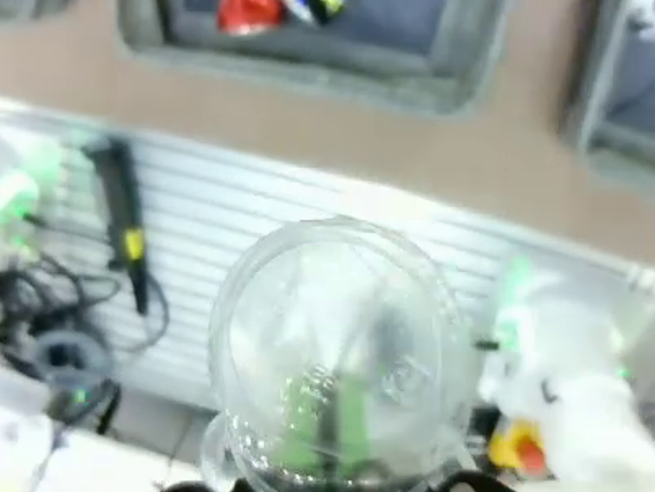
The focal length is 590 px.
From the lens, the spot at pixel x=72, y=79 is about 20.7 inches away.
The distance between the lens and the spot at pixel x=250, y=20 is 16.7 inches.
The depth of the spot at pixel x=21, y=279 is 32.4 inches.
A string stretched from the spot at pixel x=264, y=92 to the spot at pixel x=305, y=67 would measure 3.3 inches.
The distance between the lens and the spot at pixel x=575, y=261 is 28.4 inches.
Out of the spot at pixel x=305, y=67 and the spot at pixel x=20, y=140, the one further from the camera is the spot at pixel x=20, y=140.
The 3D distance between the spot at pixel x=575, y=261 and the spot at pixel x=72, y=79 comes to 24.5 inches.
